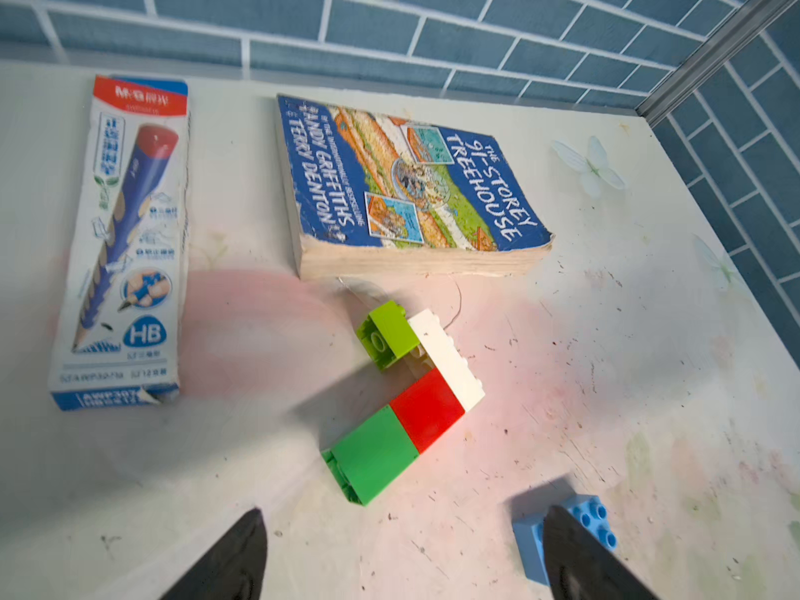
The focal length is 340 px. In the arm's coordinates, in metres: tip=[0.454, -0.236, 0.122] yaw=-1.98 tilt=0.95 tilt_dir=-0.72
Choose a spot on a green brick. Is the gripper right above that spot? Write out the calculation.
Green brick: at (376, 451)
Where the gripper would land: (327, 497)
Gap right in the image ≈ 0.018 m
Gap up in the image ≈ 0.021 m
Image right, in the arm's axes = (cos(yaw), sin(yaw)) = (cos(-1.98), sin(-1.98)) = (-0.398, -0.917)
Image up, in the arm's axes = (-sin(yaw), cos(yaw)) = (0.917, -0.398)
Move = gap right · image right + gap up · image up = 0.018 · (-0.398, -0.917) + 0.021 · (0.917, -0.398) = (0.012, -0.025) m
Target = tip + move = (0.454, -0.236) + (0.012, -0.025) = (0.466, -0.261) m
Distance to move = √(0.012² + (-0.025)²) = 0.028 m
Lined up (within 0.02 m)? 0.028 ≥ 0.02, so no
